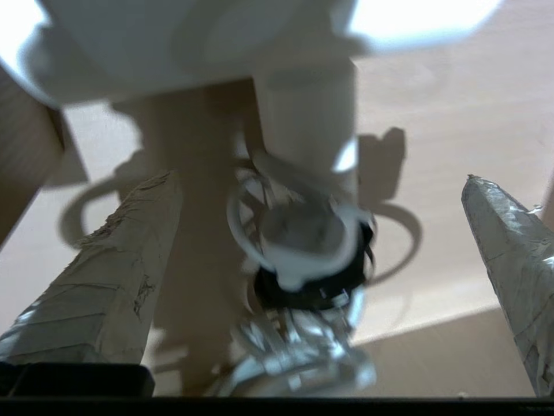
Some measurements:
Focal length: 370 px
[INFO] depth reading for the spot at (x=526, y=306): 82 millimeters.
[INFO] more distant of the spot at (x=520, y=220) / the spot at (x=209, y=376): The spot at (x=209, y=376).
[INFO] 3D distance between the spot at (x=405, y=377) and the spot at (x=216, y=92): 198 millimeters.
